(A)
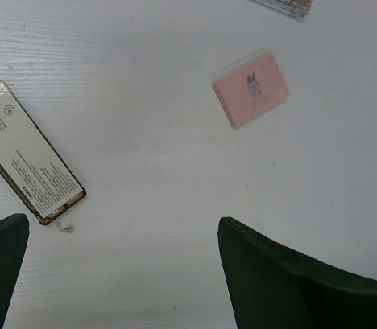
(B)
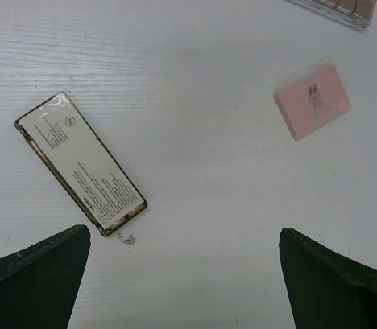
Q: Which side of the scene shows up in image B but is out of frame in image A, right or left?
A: left
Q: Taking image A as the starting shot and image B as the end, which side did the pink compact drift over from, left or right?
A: left
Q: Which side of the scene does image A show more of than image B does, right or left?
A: right
